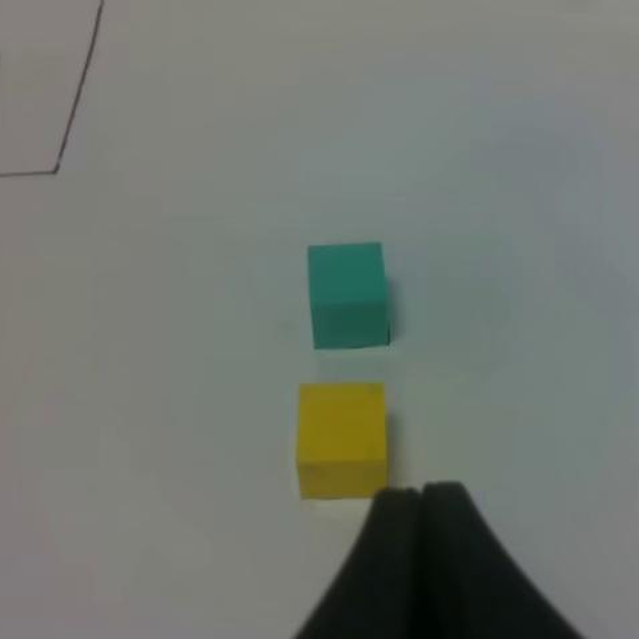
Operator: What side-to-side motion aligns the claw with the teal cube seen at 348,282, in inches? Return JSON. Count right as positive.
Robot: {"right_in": -0.5}
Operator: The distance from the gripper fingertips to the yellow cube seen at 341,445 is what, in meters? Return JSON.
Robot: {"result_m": 0.243}
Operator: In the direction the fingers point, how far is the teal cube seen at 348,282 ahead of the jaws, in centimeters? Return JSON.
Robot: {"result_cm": 29.6}
